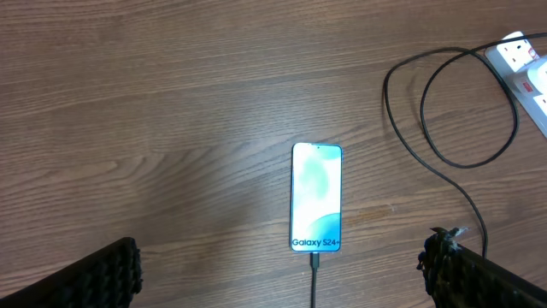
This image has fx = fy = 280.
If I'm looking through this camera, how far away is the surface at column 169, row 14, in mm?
412 millimetres

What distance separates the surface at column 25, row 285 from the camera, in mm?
356 millimetres

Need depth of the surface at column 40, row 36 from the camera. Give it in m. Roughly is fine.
0.38 metres

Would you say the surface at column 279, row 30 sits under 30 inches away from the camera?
yep

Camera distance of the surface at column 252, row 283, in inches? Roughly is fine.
16 inches

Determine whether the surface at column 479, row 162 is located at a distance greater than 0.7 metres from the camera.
nope

